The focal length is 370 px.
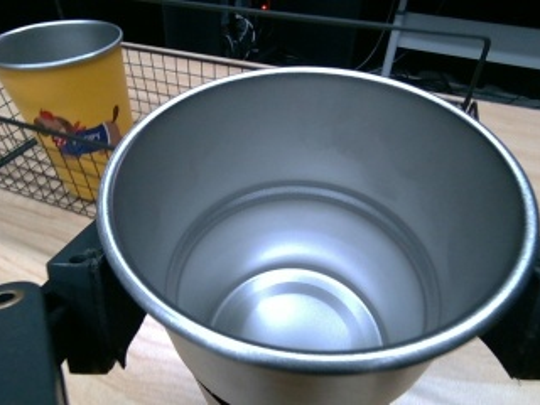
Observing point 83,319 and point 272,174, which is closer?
point 83,319

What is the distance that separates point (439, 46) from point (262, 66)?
1.390 metres

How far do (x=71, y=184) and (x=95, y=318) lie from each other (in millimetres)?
241

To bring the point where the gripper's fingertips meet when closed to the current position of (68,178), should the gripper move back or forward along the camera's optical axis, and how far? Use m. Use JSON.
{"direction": "forward", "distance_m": 0.157}

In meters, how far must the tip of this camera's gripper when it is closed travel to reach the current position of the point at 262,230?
0.012

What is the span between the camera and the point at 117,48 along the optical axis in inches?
9.18

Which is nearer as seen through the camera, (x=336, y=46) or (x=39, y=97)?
(x=39, y=97)

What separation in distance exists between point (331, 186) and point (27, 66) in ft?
0.626

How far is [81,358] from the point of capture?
0.071 metres

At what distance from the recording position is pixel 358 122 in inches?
3.84

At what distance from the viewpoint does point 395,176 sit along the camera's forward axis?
98 mm

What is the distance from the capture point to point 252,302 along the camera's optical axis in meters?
0.119

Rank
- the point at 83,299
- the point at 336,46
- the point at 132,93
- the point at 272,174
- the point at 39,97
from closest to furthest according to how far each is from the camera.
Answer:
the point at 83,299, the point at 272,174, the point at 39,97, the point at 132,93, the point at 336,46

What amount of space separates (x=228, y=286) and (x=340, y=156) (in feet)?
0.178

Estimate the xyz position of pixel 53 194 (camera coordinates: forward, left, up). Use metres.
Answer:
(0.292, 0.174, 0.006)

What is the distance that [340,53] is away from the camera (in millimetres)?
1575

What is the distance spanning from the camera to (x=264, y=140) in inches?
4.01

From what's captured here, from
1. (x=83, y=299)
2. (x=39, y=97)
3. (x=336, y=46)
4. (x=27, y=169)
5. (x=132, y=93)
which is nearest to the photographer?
(x=83, y=299)

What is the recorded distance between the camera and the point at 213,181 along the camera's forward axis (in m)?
0.100

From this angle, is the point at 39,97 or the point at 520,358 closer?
the point at 520,358

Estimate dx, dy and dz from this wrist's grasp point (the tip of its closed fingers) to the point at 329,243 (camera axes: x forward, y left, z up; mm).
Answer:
(9, -12, -7)

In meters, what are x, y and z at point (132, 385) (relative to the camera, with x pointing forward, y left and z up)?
(0.187, 0.071, -0.094)

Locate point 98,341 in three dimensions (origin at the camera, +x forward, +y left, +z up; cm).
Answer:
(6.9, 3.2, -2.6)

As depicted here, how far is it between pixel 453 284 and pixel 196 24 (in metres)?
1.219

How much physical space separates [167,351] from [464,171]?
0.178 metres

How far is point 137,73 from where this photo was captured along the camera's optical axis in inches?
18.30

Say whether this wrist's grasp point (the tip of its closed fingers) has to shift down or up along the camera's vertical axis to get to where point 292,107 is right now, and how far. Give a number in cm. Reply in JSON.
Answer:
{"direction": "up", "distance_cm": 3.2}
